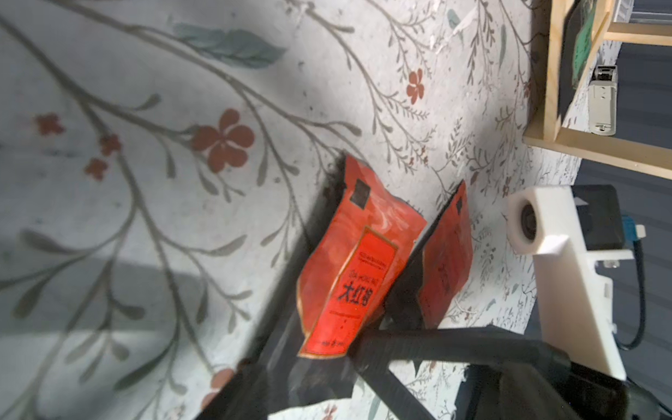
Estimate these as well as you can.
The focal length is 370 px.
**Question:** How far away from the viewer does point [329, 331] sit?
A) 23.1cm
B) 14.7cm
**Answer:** B

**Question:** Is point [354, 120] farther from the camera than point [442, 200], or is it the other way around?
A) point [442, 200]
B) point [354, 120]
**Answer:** A

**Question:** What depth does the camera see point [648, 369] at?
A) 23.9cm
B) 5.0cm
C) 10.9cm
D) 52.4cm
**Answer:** D

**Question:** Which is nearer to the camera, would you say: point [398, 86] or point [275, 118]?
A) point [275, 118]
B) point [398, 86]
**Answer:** A

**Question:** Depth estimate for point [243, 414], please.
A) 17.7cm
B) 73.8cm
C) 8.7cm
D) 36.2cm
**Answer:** C

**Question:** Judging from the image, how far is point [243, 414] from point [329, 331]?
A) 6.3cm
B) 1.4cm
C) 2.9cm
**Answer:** A

